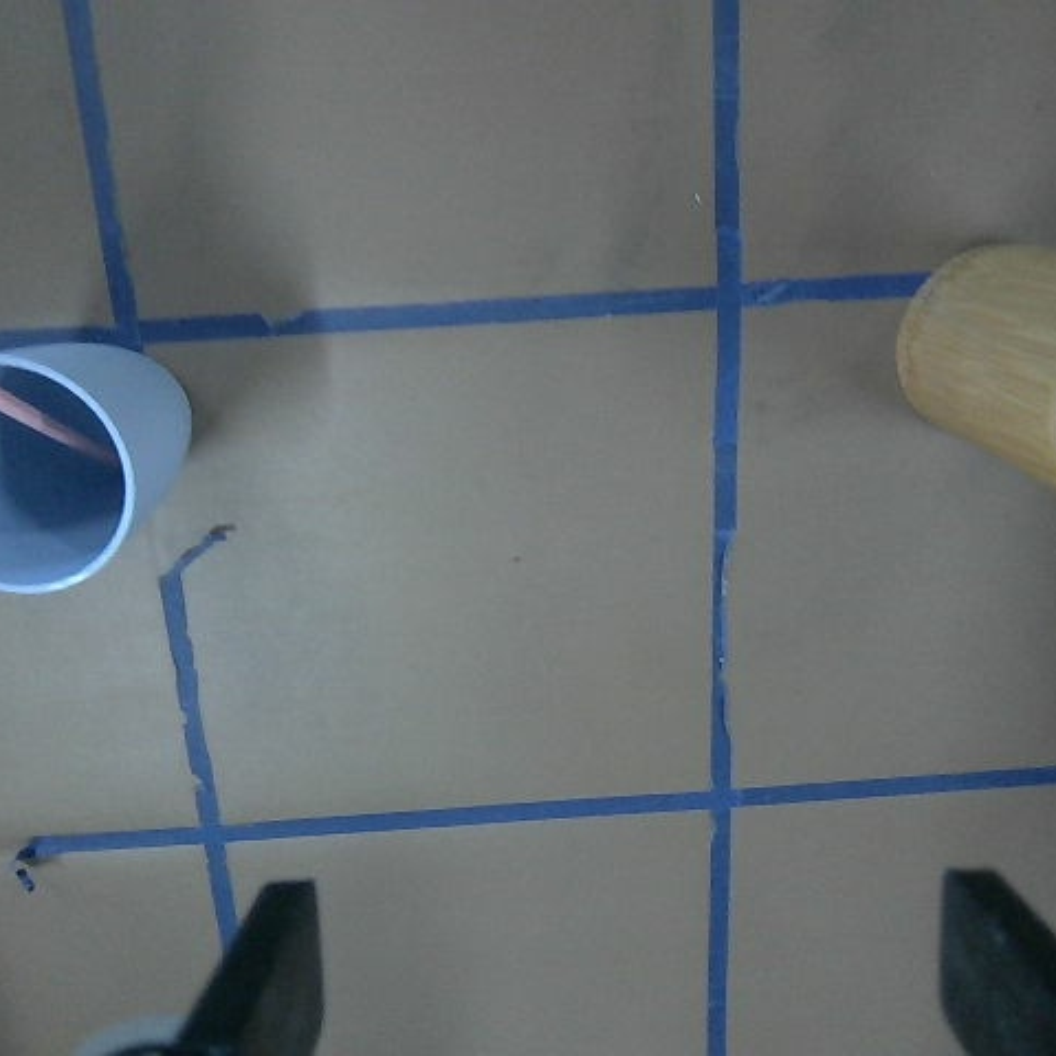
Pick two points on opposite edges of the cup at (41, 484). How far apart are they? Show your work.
Real size ~ 8.0 cm
Endpoints: (23, 347), (56, 589)
Size in the image = sqrt((56 - 23)**2 + (589 - 347)**2) = 244 px
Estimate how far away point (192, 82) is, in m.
0.389
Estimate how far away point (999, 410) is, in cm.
36.7
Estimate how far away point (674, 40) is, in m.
0.390
